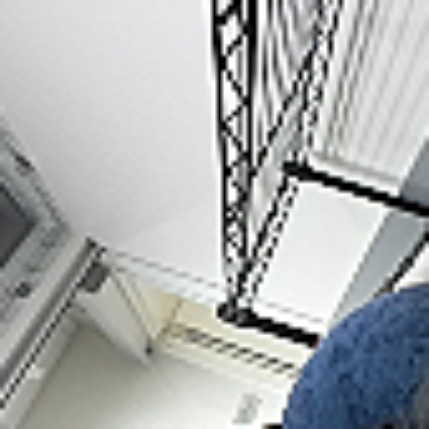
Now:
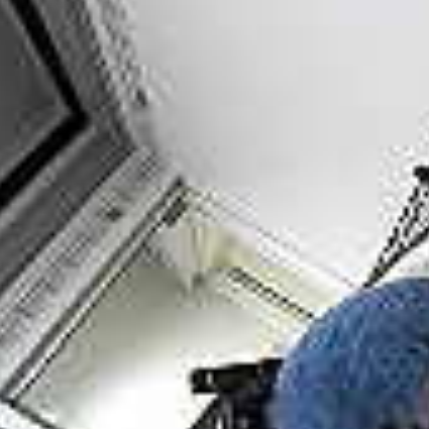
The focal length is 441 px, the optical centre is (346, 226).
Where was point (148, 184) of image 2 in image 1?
[58, 252]
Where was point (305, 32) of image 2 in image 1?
[140, 55]
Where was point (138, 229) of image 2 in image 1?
[54, 301]
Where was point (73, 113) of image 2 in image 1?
out of view
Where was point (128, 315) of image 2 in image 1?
[79, 403]
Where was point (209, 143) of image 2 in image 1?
[103, 194]
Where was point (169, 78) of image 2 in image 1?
[41, 135]
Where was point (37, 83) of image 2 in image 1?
out of view
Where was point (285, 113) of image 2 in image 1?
[156, 143]
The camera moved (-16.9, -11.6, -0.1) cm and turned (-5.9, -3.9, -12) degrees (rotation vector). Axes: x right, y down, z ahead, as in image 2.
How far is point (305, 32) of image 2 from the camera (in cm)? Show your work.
Same point in image 1: (140, 55)
Lens distortion: small
With the camera's turn undone = (140, 55) rotated by (5.9, 3.9, 12) degrees = (211, -32)
Parallax in x = 211 − 305 = -94 px
Pixels from centre = 211 − 346 = -135 px
Depth = (focal length × move right − pixels from centre × move ahead) ÷ parallax = (441 × (-16.9) − (-135) × (-0.1)) ÷ (-94) = (-7452.9 − 13.5) ÷ (-94) = -7466.4 ÷ (-94) = 79.4 cm
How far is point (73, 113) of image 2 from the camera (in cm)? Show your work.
Same point in image 1: out of view, so can't triangulate
Depth by eye ≈ 160.9 cm
